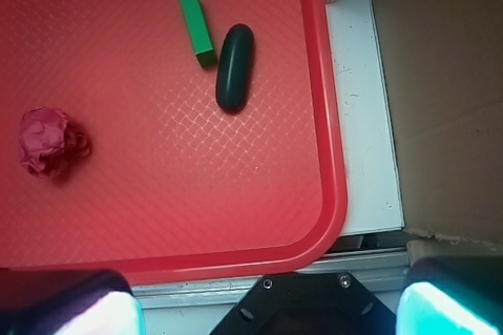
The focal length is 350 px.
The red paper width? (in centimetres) 5
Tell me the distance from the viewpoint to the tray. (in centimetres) 29
